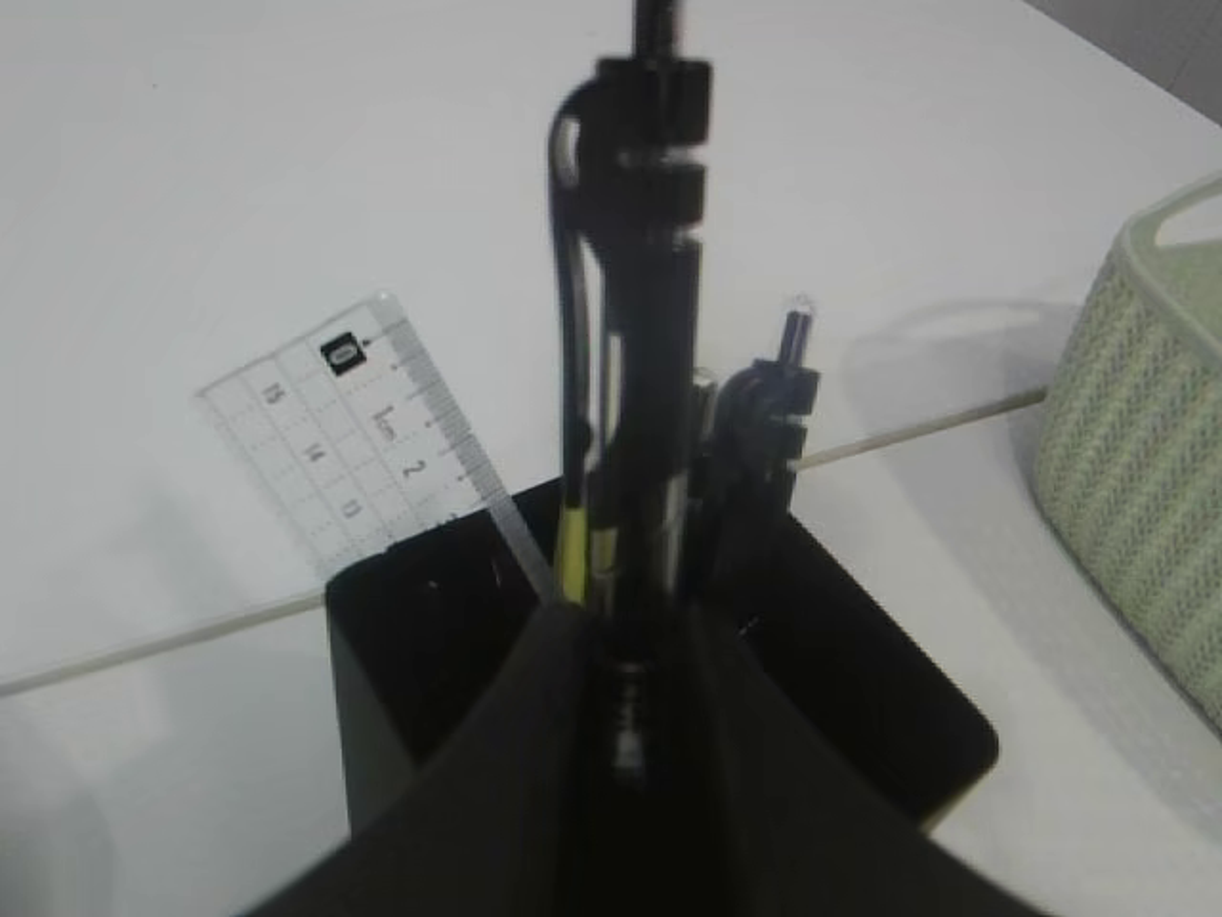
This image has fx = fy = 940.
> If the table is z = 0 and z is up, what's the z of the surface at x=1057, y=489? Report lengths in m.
0.018 m
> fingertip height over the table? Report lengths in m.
0.113 m
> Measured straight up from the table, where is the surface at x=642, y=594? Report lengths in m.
0.136 m
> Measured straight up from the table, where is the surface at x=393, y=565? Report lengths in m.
0.103 m
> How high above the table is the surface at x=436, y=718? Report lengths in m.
0.101 m
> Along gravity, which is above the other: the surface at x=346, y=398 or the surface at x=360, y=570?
The surface at x=346, y=398
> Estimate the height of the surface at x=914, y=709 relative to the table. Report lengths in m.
0.100 m
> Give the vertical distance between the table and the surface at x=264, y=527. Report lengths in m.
0.000 m
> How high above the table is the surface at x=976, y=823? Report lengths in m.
0.000 m
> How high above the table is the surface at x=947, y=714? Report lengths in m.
0.101 m
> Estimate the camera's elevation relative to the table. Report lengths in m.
0.220 m
